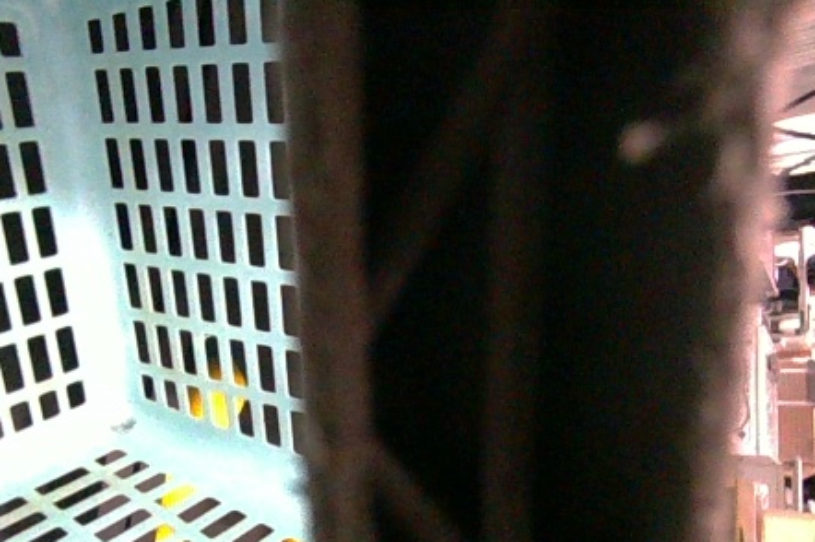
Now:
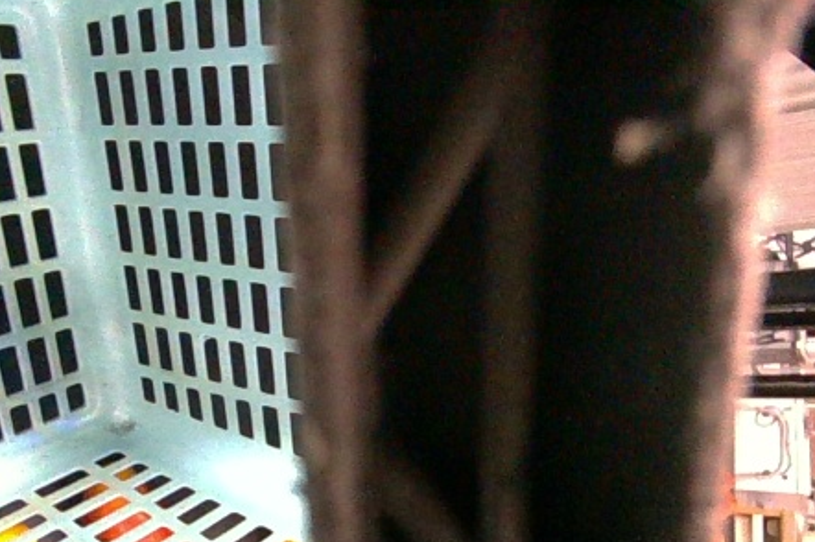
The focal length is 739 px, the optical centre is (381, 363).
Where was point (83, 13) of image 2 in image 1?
[84, 11]
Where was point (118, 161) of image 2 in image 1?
[119, 159]
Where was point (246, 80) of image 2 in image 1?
[246, 77]
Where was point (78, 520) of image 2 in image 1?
[78, 518]
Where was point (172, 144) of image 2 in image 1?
[172, 142]
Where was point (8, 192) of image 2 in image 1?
[8, 190]
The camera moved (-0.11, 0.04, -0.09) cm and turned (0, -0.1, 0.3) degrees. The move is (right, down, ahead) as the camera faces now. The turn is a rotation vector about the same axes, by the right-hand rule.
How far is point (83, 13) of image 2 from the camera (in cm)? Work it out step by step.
Match in image 1: (84, 11)
Lens distortion: small
Without the rotation = (84, 11) rotated by (0, 0.1, -0.3) degrees = (84, 13)
Shift in x = 84 − 83 = 1 px, too small to triangulate
Depth by eye ≈ 28.2 cm
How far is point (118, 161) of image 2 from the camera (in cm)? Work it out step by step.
Match in image 1: (119, 159)
Lens distortion: small
Without the rotation = (119, 159) rotated by (0, 0.1, -0.3) degrees = (119, 160)
Shift in x = 119 − 118 = 1 px, too small to triangulate
Depth by eye ≈ 30.4 cm
